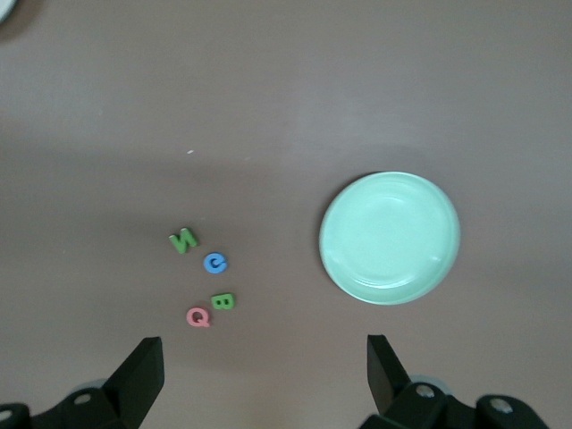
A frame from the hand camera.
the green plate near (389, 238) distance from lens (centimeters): 52.1
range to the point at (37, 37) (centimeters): 46.1
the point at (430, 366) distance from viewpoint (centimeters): 56.6
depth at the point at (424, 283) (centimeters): 52.0
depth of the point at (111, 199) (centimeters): 50.5
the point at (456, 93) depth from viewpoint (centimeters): 48.6
